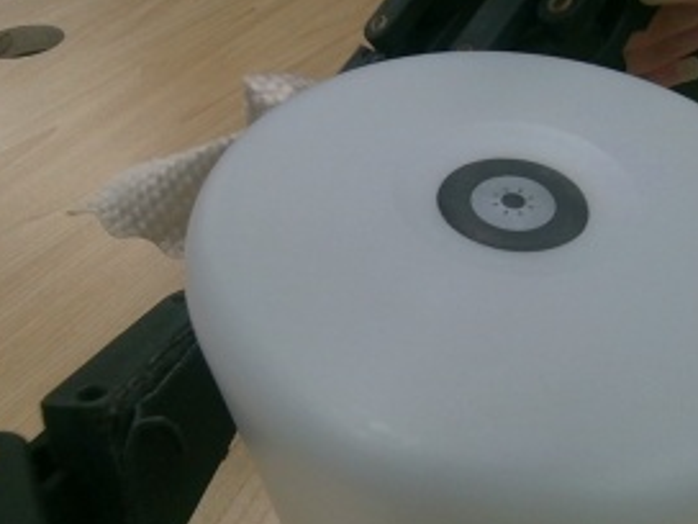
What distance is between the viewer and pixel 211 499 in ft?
0.554

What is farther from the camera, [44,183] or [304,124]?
[44,183]

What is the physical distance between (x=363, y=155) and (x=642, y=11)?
0.281 feet

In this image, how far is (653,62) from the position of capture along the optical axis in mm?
155

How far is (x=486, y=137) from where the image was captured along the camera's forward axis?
6.9 cm

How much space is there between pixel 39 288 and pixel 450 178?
215mm

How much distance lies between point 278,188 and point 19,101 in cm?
33.3

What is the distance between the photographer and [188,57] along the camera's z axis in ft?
1.206

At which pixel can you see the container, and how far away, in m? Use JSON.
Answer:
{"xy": [499, 350], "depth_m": 0.047}

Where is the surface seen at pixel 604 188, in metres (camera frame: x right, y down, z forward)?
(0.030, -0.009, 0.062)

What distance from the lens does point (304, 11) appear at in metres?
0.413

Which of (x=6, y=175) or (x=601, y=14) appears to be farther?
(x=6, y=175)

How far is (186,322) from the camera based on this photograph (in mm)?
76

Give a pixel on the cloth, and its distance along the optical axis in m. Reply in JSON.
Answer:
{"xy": [157, 196], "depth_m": 0.139}

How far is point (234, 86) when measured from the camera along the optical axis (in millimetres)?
340

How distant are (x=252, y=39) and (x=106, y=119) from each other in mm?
114

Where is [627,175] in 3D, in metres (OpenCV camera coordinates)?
(0.033, -0.010, 0.063)

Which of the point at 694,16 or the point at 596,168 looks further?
the point at 694,16

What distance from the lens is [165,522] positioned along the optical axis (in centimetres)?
7.3
